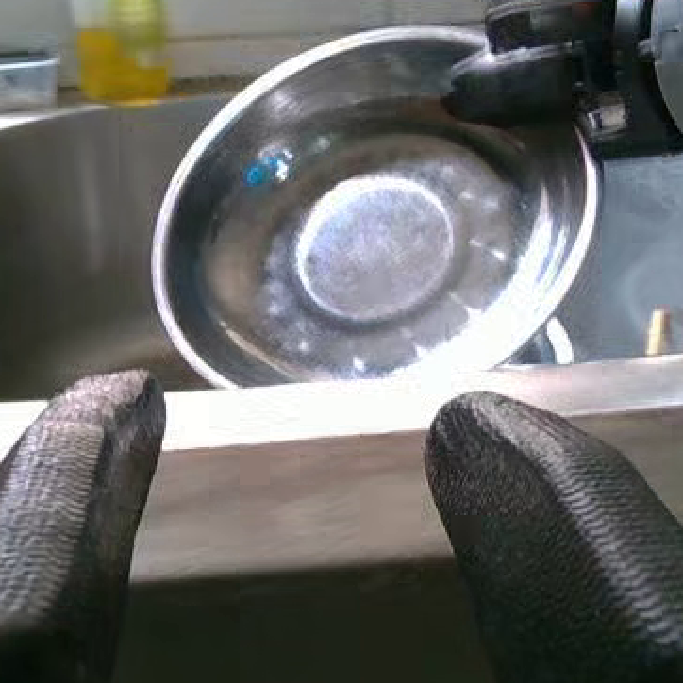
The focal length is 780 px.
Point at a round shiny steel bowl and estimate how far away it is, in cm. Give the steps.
Pixel: (349, 231)
Edge pixels: (159, 216), (596, 191)
Apparent size = √((596 − 159)² + (216 − 191)²) = 438 px
True size ≈ 14.8 cm
Depth = focal length × true size ÷ apparent size = 780 × 14.8 ÷ 438 = 26.4 cm
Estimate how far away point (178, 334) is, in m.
0.262
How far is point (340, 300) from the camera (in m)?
0.286
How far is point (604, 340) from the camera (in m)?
0.498
